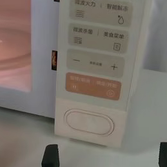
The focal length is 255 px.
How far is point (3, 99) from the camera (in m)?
0.334
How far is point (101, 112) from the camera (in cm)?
27.7
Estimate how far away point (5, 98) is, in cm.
33.3
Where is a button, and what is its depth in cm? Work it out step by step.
Pixel: (89, 122)
Edges: (64, 117), (113, 127)
Apparent size = √((113 − 64)² + (127 − 117)²) = 50 px
Physical size ≈ 5.7 cm
Distance = focal length × physical size ÷ apparent size = 255 × 5.7 ÷ 50 = 29.1 cm
